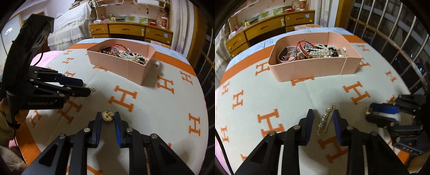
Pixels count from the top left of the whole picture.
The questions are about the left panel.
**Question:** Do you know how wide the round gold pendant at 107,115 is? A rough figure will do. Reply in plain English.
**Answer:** 18 mm, roughly.

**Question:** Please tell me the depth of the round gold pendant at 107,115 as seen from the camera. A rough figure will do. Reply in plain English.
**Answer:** Estimated at 125 mm.

